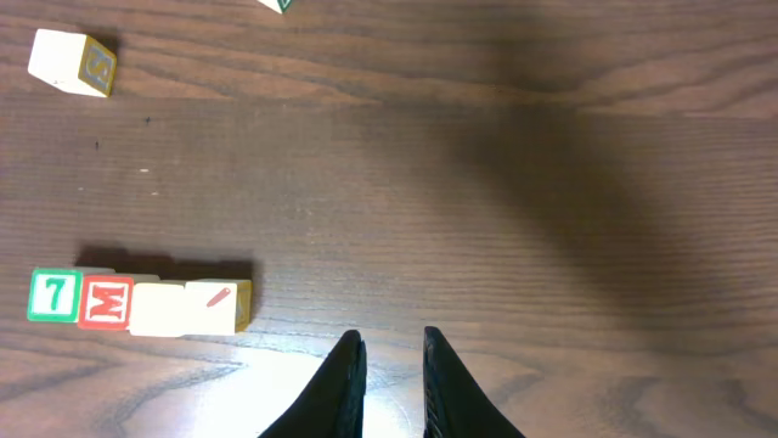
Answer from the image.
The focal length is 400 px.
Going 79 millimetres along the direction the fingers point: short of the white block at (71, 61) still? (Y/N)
Y
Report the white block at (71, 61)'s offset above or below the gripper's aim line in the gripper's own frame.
up: 59 millimetres
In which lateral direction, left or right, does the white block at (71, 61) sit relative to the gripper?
left
